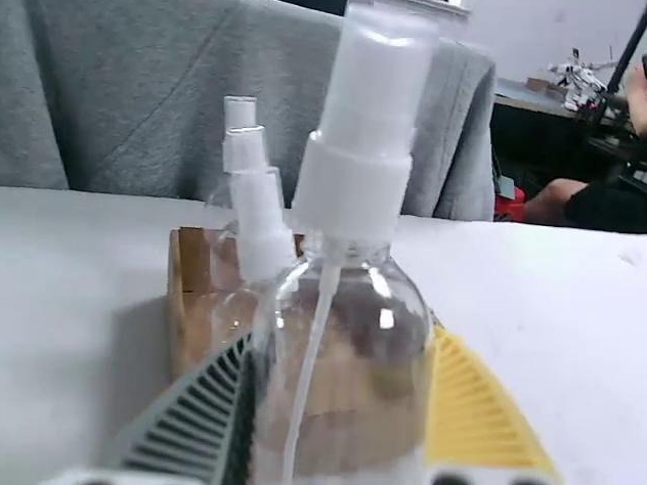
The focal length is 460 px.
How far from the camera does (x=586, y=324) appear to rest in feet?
1.31

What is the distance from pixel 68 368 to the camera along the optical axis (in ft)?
0.83

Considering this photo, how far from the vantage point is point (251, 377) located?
10.3 centimetres

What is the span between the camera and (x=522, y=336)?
37.3 centimetres

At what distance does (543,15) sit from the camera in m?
2.17

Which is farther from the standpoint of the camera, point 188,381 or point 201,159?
point 201,159

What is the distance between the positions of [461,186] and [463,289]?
16.7cm

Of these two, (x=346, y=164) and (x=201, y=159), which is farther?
(x=201, y=159)

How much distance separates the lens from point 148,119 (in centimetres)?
43.2

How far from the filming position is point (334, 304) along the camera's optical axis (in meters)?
0.09

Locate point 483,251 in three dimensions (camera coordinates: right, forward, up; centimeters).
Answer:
(17.0, 48.8, -0.9)

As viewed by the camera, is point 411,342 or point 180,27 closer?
point 411,342

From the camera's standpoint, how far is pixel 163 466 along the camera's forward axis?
7.9 cm

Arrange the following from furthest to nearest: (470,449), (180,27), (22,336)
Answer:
(180,27) → (22,336) → (470,449)

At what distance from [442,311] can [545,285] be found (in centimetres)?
12.8

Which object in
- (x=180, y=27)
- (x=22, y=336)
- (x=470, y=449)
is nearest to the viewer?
(x=470, y=449)

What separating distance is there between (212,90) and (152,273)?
0.19 m

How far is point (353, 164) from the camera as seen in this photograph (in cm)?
8.4

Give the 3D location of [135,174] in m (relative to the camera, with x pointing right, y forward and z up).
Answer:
(-0.184, 0.456, 0.067)

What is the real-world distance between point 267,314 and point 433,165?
0.46 metres

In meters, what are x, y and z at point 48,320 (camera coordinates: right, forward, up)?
(-0.167, 0.283, -0.048)

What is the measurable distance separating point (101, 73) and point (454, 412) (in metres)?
0.44

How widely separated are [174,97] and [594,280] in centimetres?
44.8
